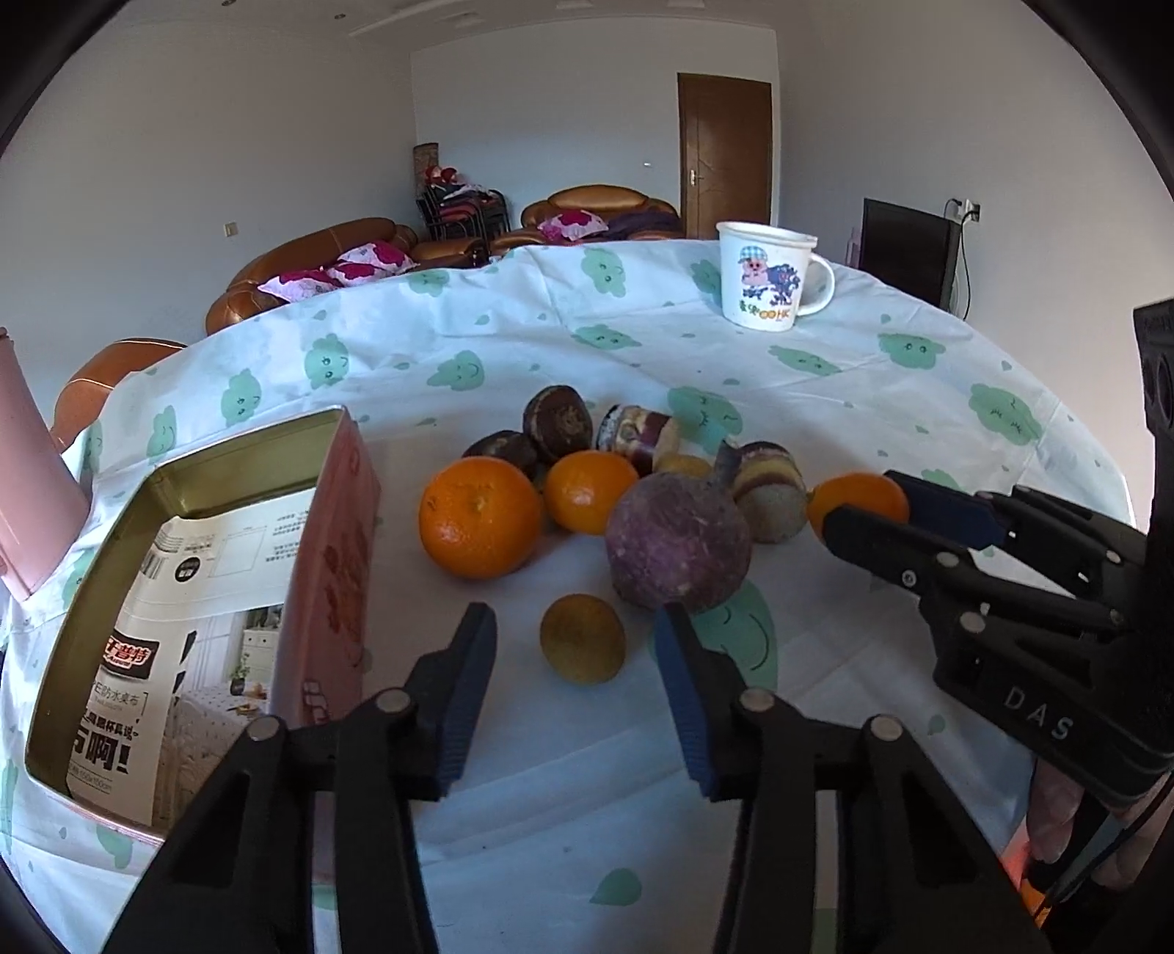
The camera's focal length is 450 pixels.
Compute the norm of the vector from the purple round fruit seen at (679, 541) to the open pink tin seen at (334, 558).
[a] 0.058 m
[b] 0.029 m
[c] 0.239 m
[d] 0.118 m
[d] 0.118 m
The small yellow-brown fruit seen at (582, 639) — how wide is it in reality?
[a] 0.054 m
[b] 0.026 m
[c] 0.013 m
[b] 0.026 m
